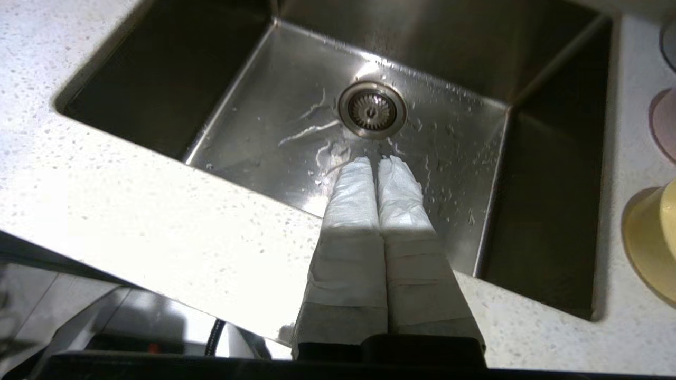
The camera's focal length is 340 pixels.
Side to side, the width of the drain at (372, 110) is about 11.9 cm.
The yellow bowl at (653, 240) sits 26.9 cm from the camera.
The distance of the yellow bowl at (653, 240) from the drain at (372, 110) is about 42.2 cm.
